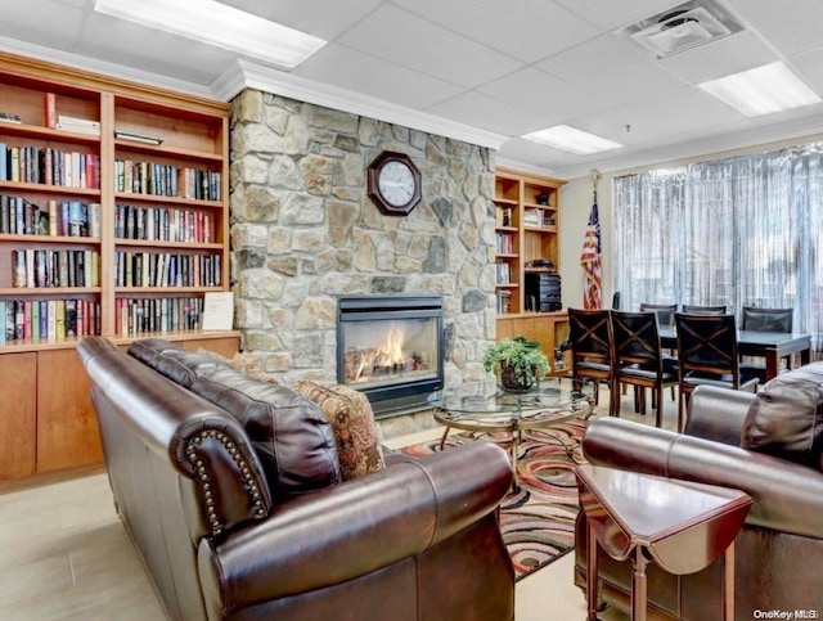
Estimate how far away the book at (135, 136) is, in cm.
350.0
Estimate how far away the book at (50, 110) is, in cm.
324.6
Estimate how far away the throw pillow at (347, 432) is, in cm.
147.2
